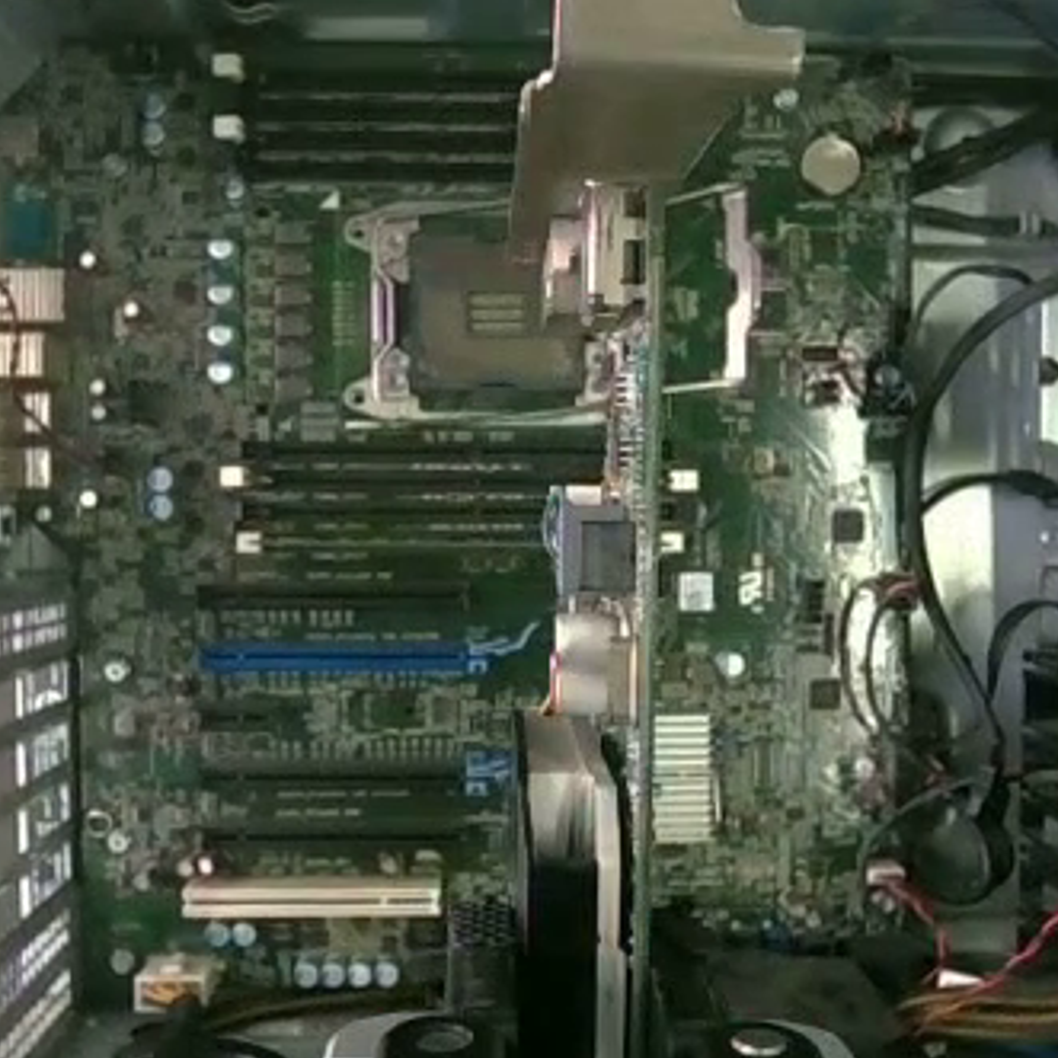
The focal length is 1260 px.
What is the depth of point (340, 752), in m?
0.431
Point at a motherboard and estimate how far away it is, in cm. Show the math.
Position in the image: (327, 436)
Endpoints: (428, 988), (446, 51)
Apparent span = √((446 - 428)² + (988 - 51)²) = 937 px
True span ≈ 31.7 cm
Distance from the camera = focal length · true span / apparent span = 1260 · 31.7 / 937 = 42.6 cm
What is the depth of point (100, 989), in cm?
42.9
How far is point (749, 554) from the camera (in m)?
0.432
